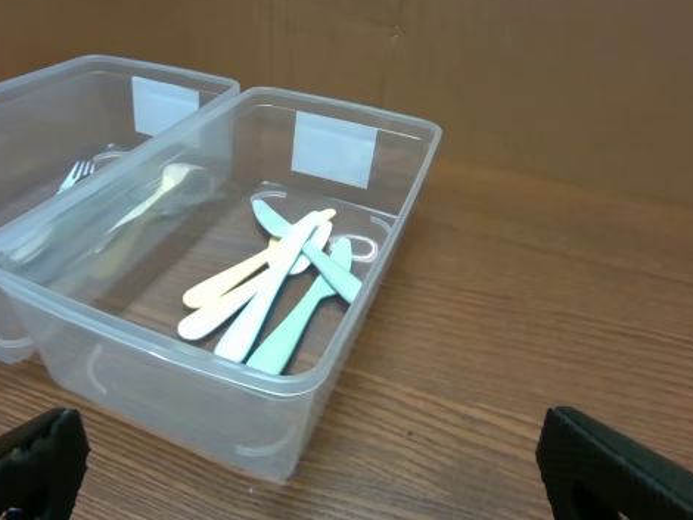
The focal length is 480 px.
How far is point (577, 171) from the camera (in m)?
0.57
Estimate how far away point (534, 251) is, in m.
0.45
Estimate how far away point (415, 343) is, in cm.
34.2
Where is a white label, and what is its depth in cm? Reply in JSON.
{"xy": [335, 143], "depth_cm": 46.1}
